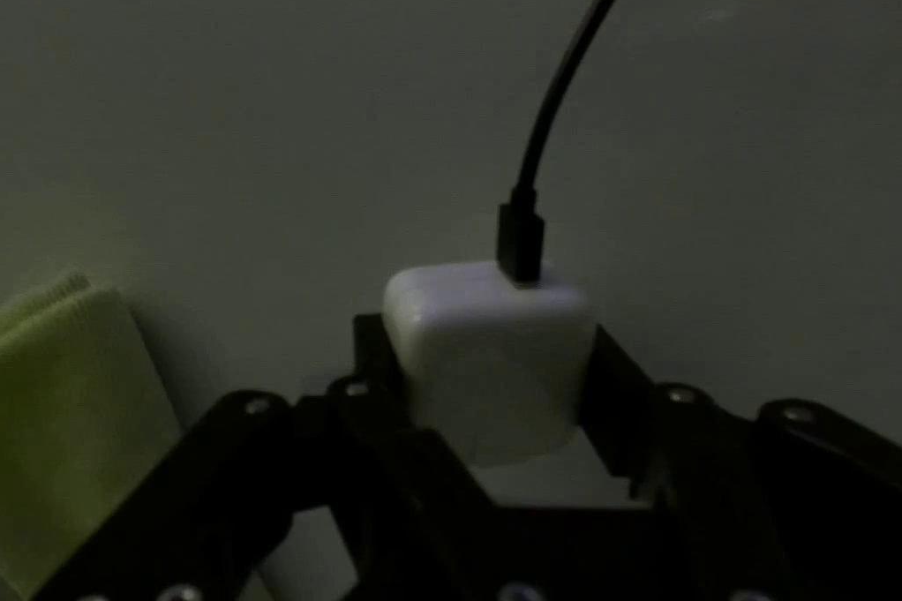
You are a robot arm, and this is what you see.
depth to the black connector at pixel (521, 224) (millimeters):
141
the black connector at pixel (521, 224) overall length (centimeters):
2.0
